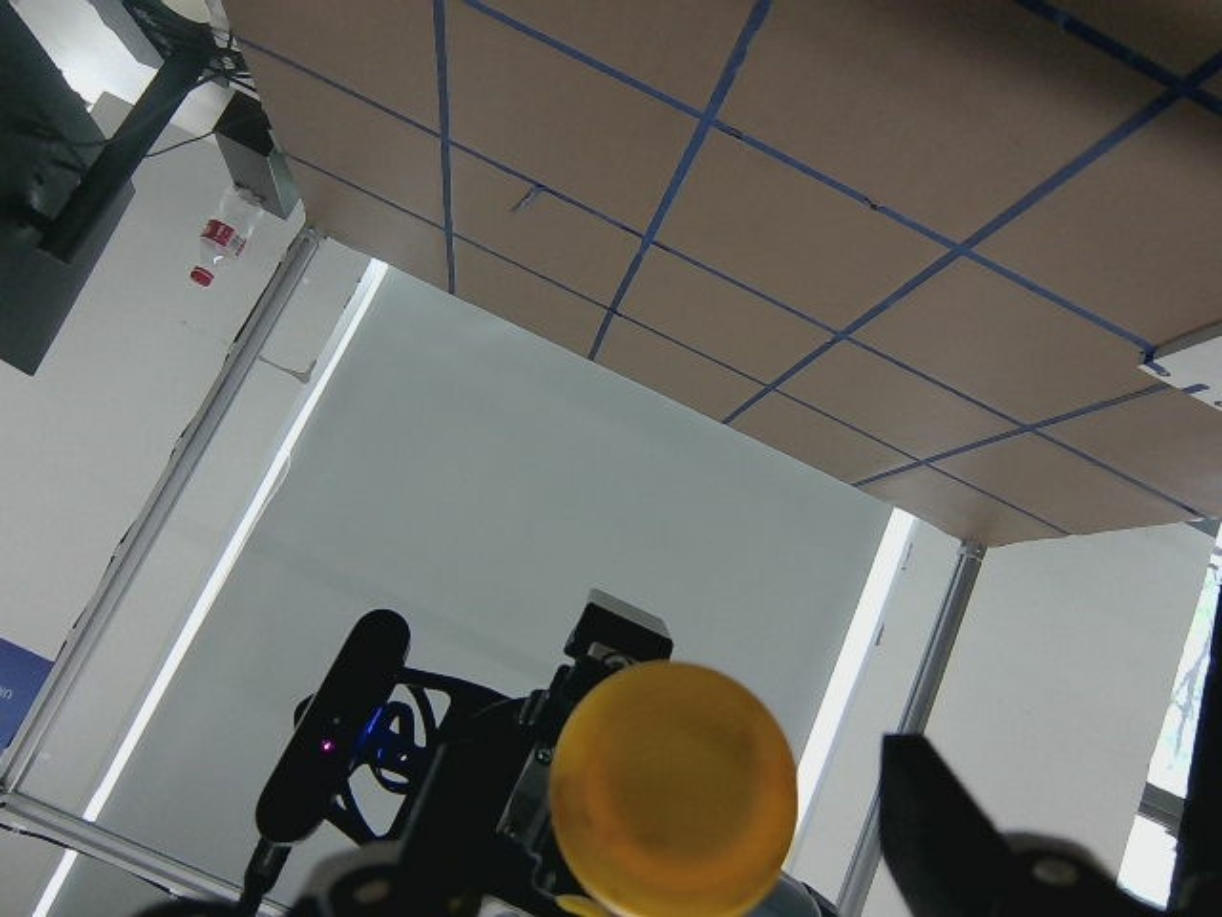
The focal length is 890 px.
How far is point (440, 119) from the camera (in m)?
0.907
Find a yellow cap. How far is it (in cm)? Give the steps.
Location: (673, 765)
Edges: (550, 789), (795, 789)
Size in pixels = 795 − 550 = 245 px
True size ≈ 5.4 cm
Distance = focal length × true size / size in pixels = 890 × 5.4 / 245 = 19.6 cm
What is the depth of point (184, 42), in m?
1.090
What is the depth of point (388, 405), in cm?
241.9
